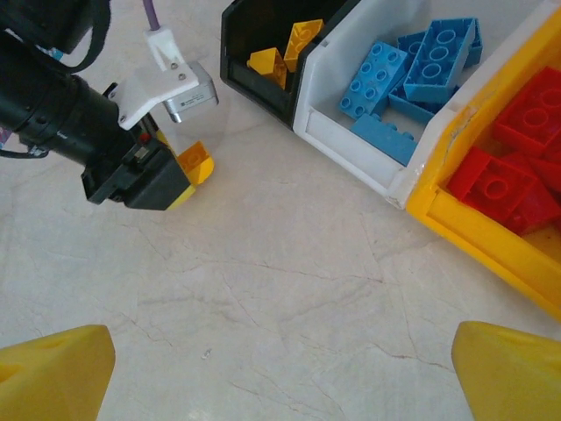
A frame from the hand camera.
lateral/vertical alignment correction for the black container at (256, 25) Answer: It needs 2.3cm left and 8.8cm up.
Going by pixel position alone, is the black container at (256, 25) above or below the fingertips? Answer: The black container at (256, 25) appears above the fingertips in the 2D image.
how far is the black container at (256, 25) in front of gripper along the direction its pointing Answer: Something like 32.7cm.
